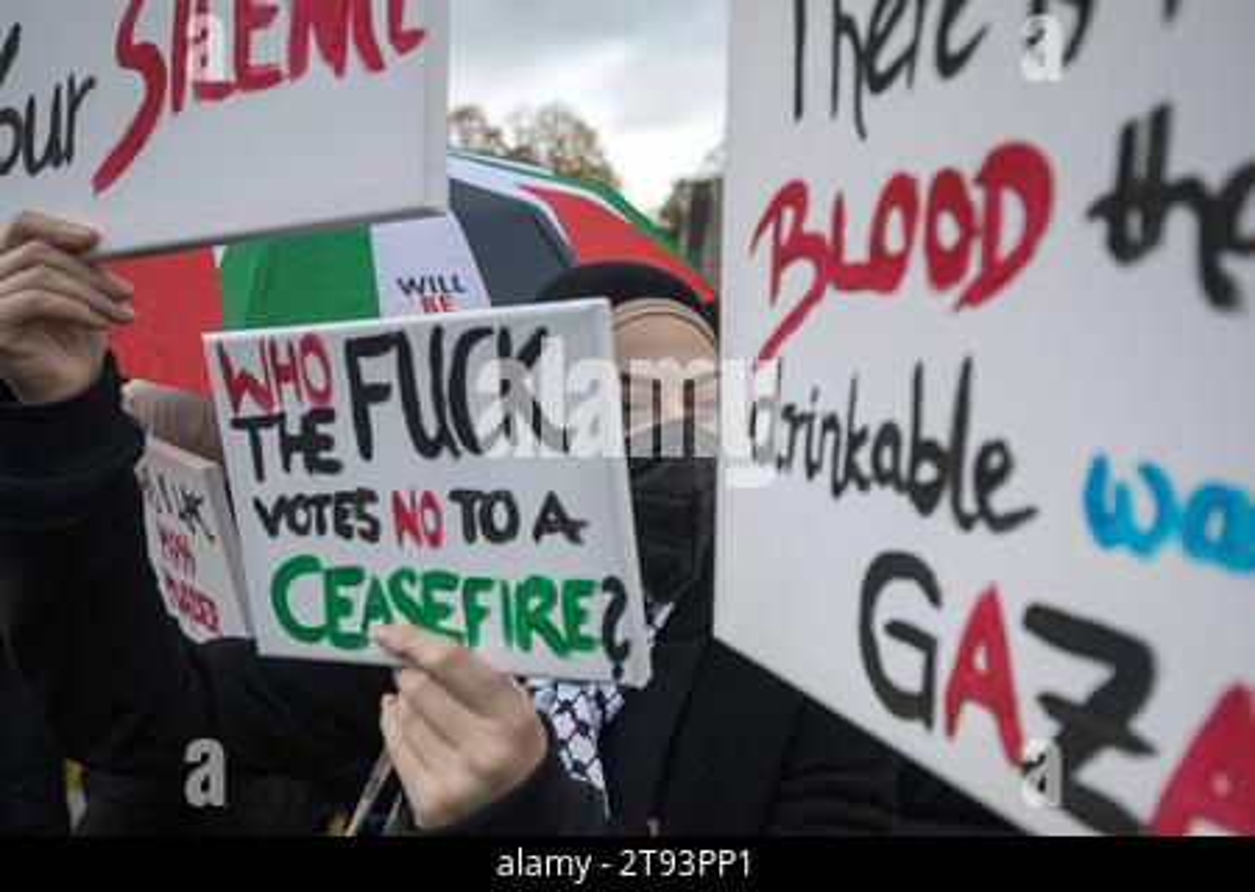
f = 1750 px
1. Would you mind estimating how wide the white paper placard at x=430, y=491 is?
(a) 0.88 metres
(b) 0.36 metres
(c) 0.56 metres
(d) 0.23 metres
b
2. Estimate depth: the black face mask at x=673, y=505.
(a) 0.81 metres
(b) 0.41 metres
(c) 1.61 metres
(d) 3.19 metres
c
3. Depth reading at the umbrella at x=389, y=266?
(a) 9.32 metres
(b) 4.85 metres
(c) 2.52 metres
(d) 17.91 metres
c
